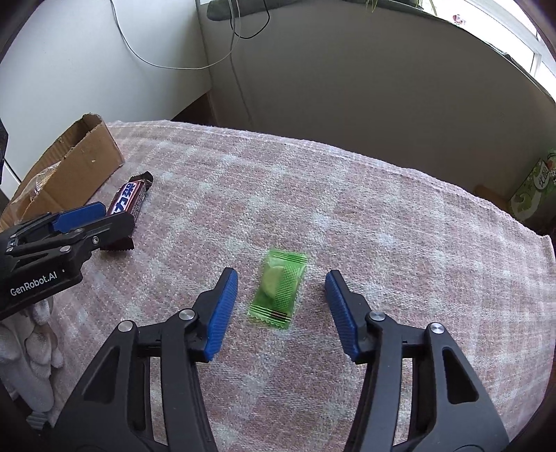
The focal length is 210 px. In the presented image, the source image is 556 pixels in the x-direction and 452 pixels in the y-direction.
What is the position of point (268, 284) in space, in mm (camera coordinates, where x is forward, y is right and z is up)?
(121, -6, -38)

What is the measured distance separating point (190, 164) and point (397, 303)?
0.206 meters

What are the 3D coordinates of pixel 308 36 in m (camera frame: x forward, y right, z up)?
(0.375, 0.071, 0.444)

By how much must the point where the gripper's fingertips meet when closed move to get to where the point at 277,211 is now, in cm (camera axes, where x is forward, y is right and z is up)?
(2.5, -0.2, 4.3)

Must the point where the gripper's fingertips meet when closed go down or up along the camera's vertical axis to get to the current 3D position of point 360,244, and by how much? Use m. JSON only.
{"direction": "up", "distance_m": 0.020}

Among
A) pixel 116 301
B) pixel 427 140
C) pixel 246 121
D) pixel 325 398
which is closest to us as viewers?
pixel 325 398

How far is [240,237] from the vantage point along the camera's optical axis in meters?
0.144

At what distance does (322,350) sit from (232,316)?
0.056m

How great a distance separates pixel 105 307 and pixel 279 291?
137 millimetres

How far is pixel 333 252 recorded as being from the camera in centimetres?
13.4

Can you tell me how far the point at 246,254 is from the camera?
0.137 metres

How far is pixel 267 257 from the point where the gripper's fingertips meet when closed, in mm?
16

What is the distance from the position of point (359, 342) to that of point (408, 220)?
0.116 meters

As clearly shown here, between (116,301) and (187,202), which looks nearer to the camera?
(116,301)

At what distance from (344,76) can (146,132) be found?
46.2 centimetres

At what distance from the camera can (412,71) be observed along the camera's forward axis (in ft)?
1.112

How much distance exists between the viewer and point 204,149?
0.201m

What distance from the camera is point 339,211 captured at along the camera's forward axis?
0.152 m

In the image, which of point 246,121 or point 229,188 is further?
point 246,121

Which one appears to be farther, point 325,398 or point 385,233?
point 385,233

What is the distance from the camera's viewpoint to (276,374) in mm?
96

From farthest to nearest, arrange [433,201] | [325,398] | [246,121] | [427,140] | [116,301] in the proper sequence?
1. [246,121]
2. [427,140]
3. [433,201]
4. [116,301]
5. [325,398]

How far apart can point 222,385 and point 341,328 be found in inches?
3.00

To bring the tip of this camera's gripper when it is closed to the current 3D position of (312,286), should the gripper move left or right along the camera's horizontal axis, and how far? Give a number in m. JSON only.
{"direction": "right", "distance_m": 0.019}

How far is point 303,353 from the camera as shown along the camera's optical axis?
0.334 ft

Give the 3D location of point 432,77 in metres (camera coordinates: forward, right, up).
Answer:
(0.323, 0.365, 0.337)

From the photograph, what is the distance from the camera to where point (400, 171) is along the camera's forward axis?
0.570 feet
